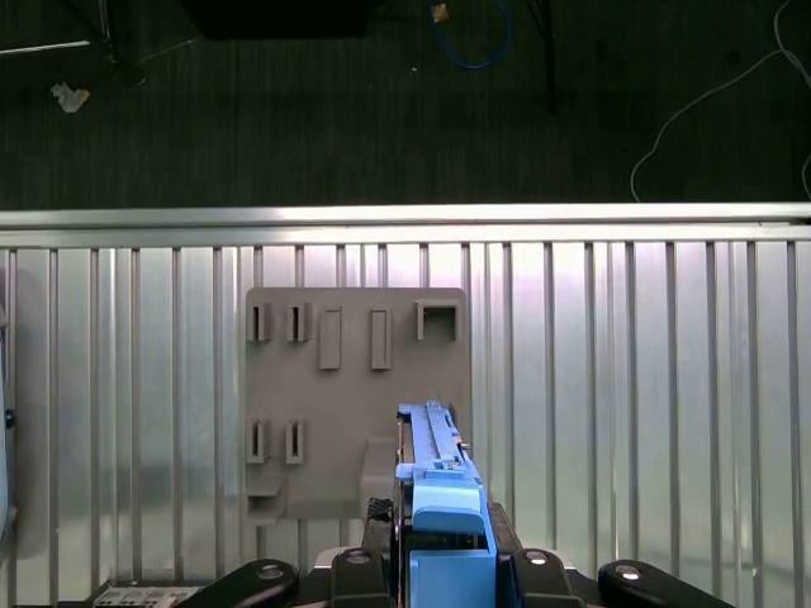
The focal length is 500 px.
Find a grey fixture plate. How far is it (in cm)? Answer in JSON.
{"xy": [355, 394], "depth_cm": 46.8}
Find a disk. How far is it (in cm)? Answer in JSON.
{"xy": [437, 488], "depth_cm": 12.4}
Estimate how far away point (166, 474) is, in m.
0.476
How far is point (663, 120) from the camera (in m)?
1.308
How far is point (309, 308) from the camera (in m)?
0.465
